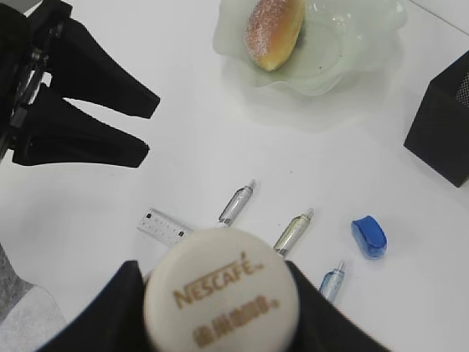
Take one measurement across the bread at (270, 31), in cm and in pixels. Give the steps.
True size ~ 6.9 cm
Endpoints: (247, 24), (296, 39)
Size in pixels = sqrt((296 - 247)**2 + (39 - 24)**2) = 51 px
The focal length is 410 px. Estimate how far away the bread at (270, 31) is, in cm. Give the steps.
Depth = focal length * true size / size in pixels = 410 * 6.9 / 51 = 55.5 cm
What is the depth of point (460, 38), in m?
0.505
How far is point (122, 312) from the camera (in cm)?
8.8
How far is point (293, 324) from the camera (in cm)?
8.6
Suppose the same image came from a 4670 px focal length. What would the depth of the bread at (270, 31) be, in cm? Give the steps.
Depth = focal length * true size / size in pixels = 4670 * 6.9 / 51 = 631.8 cm
